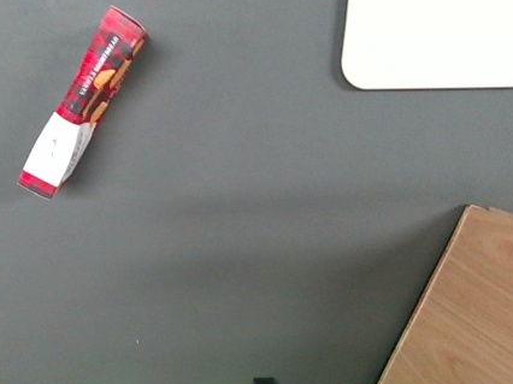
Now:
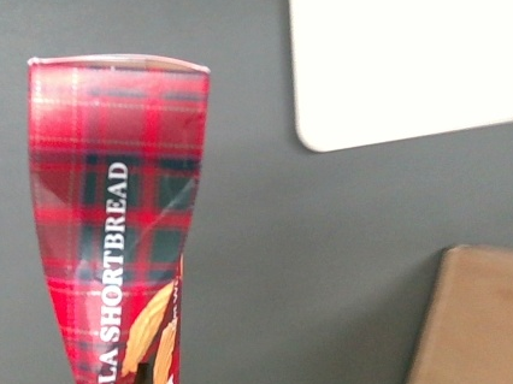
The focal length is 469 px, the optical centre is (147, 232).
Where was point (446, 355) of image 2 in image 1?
[443, 303]
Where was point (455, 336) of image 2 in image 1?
[456, 285]
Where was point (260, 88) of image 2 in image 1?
[315, 15]
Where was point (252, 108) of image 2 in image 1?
[304, 34]
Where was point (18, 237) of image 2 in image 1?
hidden
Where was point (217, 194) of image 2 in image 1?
[256, 112]
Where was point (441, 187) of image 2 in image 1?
[473, 143]
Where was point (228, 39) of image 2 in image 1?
out of view
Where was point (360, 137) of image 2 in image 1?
[403, 80]
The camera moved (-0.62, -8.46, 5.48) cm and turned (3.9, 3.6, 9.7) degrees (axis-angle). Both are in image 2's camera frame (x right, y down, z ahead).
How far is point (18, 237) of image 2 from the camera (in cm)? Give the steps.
Match in image 1: hidden, so can't triangulate
Estimated depth: about 53.8 cm
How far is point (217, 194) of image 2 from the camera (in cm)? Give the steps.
Match in image 1: (256, 112)
Lens distortion: small
With the camera's turn undone = (256, 112) rotated by (-3.9, -3.6, -9.7) degrees = (206, 133)
Shift in y = 133 - 194 = -61 px
Pixels from centre = 133 - 232 = -99 px
Depth = (focal length * move down - pixels from centre * move ahead) / shift = (469 * (-8.46) - (-99) * 5.48) / (-61) = (-3967.74 - (-542.52)) / (-61) = -3425.22 / (-61) = 56.2 cm
